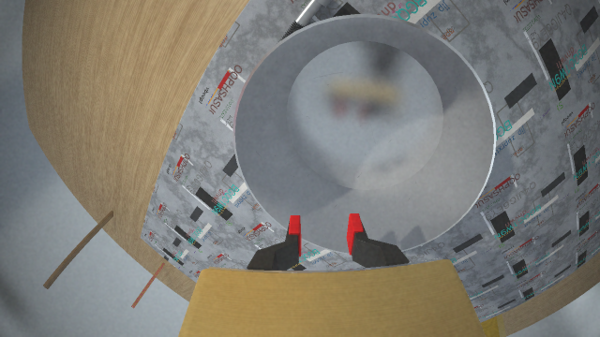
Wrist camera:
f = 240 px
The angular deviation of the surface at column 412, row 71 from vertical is 90°.
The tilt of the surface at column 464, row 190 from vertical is 3°.
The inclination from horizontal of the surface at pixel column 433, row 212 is 85°.
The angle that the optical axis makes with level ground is 55°.
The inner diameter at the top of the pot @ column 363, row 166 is 19.1 cm.
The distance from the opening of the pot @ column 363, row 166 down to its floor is 8.2 cm.
